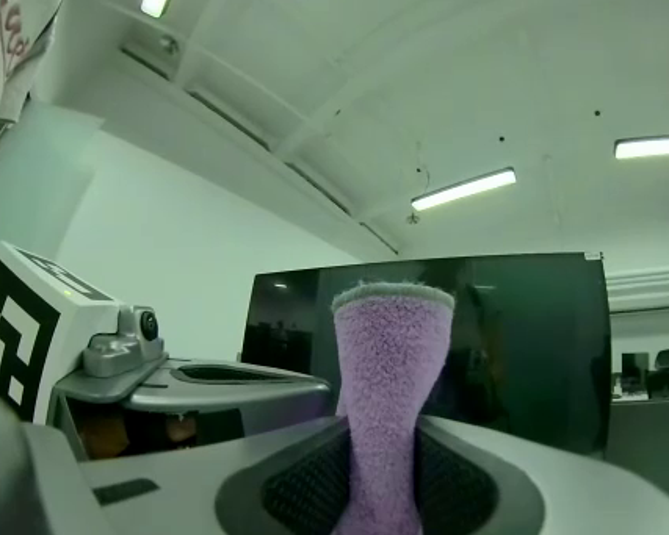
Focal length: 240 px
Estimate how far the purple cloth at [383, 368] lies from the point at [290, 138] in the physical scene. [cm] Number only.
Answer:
321
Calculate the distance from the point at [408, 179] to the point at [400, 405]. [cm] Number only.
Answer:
343
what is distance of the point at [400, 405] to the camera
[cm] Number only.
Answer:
7
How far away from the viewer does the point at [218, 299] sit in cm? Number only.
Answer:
220
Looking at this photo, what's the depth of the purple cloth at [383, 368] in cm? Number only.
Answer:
7
